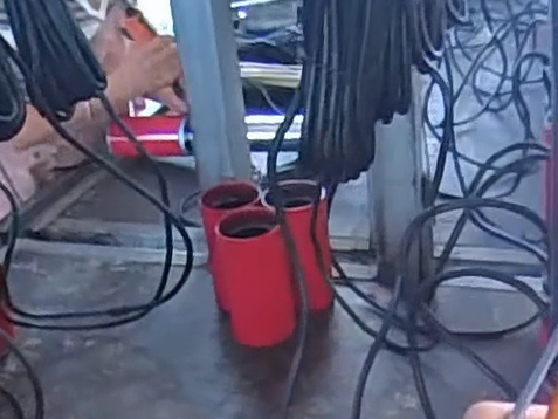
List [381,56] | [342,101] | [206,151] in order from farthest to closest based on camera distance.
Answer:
1. [206,151]
2. [381,56]
3. [342,101]

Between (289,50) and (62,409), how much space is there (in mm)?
1072

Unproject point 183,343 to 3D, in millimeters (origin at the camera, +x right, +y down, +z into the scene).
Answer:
(-118, 165, 1008)

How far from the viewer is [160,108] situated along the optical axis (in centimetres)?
165.8

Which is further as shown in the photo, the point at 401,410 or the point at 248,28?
the point at 248,28

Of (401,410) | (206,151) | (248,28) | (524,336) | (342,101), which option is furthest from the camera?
(248,28)

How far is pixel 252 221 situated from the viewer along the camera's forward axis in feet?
3.165

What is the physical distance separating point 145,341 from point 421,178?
396 mm

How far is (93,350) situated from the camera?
1.012 meters

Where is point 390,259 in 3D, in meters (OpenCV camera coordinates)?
(0.145, 0.065, 1.069)

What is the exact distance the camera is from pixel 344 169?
1.926 ft

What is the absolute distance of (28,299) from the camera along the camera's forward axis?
116.1 centimetres

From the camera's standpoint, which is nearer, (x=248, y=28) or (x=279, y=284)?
(x=279, y=284)

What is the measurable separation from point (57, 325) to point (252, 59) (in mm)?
904

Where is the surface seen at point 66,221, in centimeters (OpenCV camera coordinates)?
(-35.2, 2.1, 136.2)

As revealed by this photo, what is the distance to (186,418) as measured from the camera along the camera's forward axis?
88.4 cm

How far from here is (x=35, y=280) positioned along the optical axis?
1.182 metres

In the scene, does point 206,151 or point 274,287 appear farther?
point 206,151

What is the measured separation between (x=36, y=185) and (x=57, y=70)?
2.692ft

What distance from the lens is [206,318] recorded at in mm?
1036

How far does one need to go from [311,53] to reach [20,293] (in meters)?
0.761

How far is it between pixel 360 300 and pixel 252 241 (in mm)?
201

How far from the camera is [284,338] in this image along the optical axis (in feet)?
3.152
